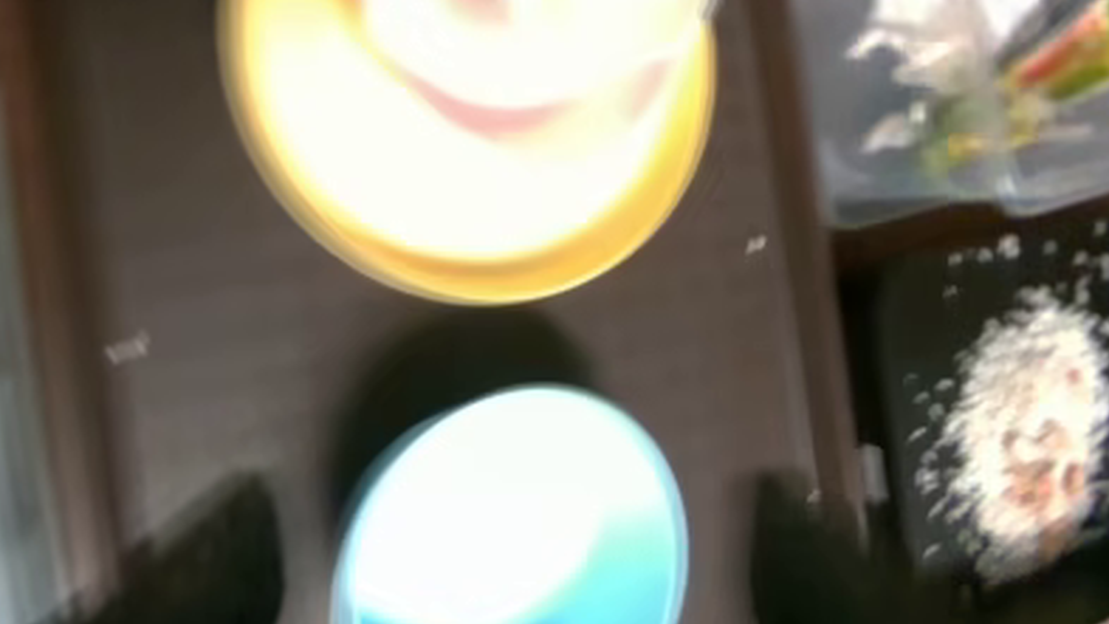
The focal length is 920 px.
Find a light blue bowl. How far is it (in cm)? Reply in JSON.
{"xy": [512, 568], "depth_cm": 33.6}
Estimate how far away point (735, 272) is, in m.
0.391
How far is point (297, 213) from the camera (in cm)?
31.5
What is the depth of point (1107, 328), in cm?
48.9
